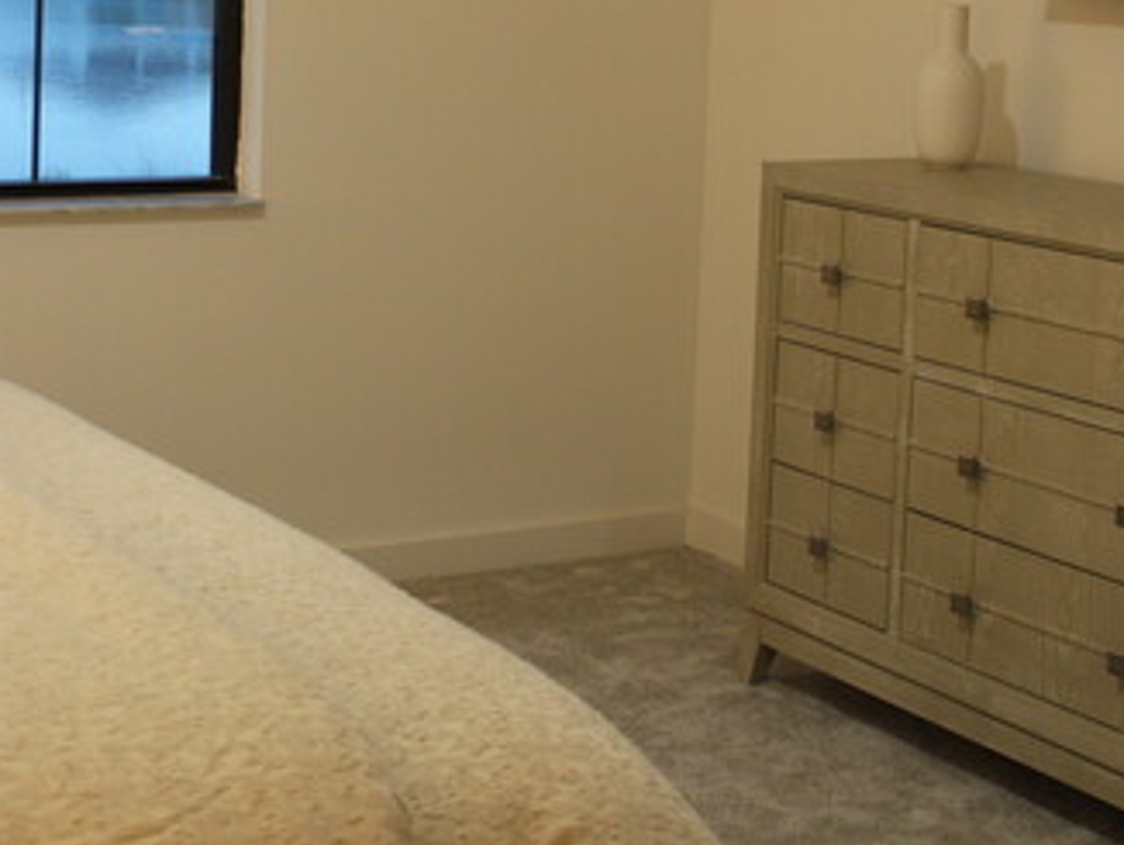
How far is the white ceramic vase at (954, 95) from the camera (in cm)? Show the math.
Opposite edges: (957, 3), (947, 167)
Real size: about 29.1 cm
Apparent size = sqrt((957 - 947)^2 + (167 - 3)^2) = 164 px
Focal length: about 2340 px
Distance = focal length * real size / apparent size = 2340 * 29.1 / 164 = 415.2 cm
